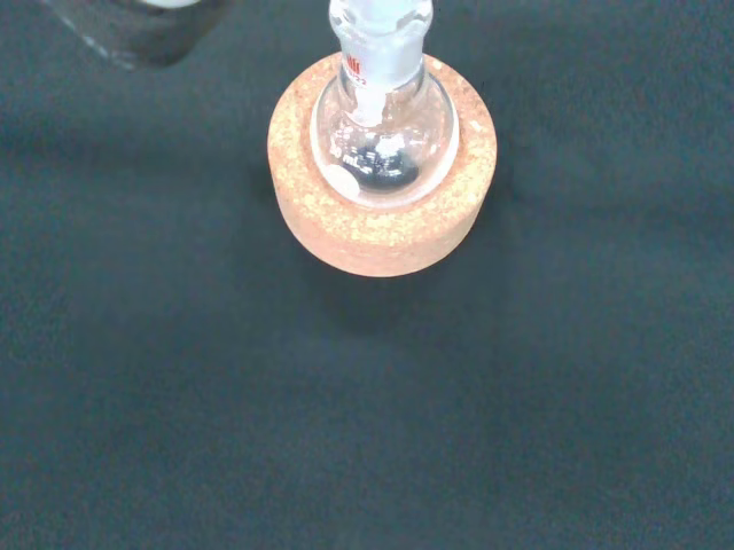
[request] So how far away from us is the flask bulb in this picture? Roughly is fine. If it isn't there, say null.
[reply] The flask bulb sits about 218 mm away.
